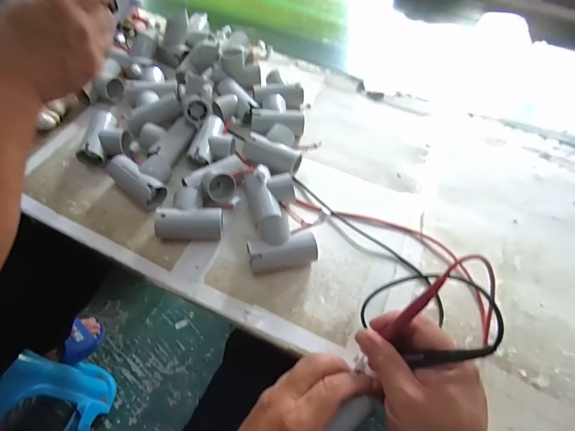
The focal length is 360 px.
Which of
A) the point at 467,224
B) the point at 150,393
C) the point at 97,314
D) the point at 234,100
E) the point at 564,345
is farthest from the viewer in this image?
the point at 97,314

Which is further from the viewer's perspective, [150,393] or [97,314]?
[97,314]

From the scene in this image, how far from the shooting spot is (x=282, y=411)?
11.21 inches

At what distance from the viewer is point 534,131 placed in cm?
56.0

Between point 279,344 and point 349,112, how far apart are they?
0.372 metres

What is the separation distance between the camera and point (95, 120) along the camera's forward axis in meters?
0.468

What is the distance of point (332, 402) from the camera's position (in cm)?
28.6

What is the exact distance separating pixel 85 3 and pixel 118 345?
3.211ft

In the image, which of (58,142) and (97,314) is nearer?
(58,142)

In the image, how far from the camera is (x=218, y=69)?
0.534 m

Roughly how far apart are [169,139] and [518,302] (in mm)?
451

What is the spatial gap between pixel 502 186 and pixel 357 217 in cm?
20.7

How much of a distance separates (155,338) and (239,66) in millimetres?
859

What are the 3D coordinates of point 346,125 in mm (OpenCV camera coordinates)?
(88, -138, 552)

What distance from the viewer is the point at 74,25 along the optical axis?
0.314m

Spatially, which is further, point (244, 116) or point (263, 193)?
point (244, 116)

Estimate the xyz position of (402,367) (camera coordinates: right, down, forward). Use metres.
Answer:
(0.092, 0.122, 0.294)

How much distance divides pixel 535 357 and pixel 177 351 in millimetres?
922

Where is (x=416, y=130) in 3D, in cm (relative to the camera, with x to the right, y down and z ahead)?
(19.2, -12.8, 55.0)

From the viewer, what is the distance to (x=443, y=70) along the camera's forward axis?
690 mm

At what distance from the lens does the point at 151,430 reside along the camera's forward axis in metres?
0.925

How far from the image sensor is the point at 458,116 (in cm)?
57.5

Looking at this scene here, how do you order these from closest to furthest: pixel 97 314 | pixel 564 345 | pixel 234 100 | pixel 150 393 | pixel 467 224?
pixel 564 345
pixel 467 224
pixel 234 100
pixel 150 393
pixel 97 314
